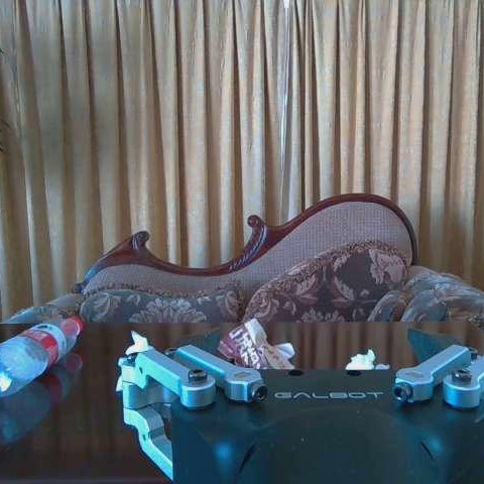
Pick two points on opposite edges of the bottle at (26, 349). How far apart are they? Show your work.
True size ≈ 5.9 cm
Endpoints: (19, 335), (40, 373)
Size in pixels = √((40 - 19)² + (373 - 335)²) = 43 px
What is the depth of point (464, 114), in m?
2.497
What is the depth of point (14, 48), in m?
2.313
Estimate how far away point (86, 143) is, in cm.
240.1
